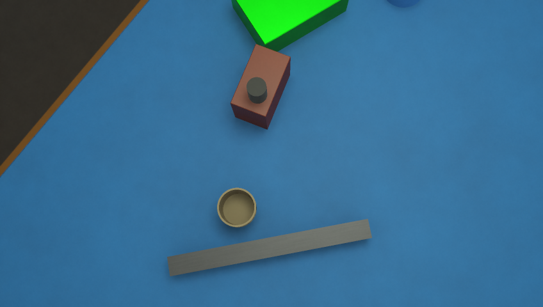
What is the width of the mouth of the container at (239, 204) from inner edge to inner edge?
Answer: about 35 mm
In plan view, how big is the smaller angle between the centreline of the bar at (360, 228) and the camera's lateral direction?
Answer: about 11°
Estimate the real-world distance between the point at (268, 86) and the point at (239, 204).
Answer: about 125 mm
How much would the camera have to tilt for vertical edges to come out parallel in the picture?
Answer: about 79°
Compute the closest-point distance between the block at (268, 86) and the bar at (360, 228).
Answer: about 113 mm
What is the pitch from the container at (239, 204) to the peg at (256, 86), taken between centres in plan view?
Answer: about 110 mm
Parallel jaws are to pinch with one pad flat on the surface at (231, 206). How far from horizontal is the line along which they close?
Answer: about 90°
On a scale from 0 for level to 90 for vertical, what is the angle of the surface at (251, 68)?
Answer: about 0°
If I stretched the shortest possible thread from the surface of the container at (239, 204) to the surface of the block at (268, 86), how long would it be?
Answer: about 71 mm
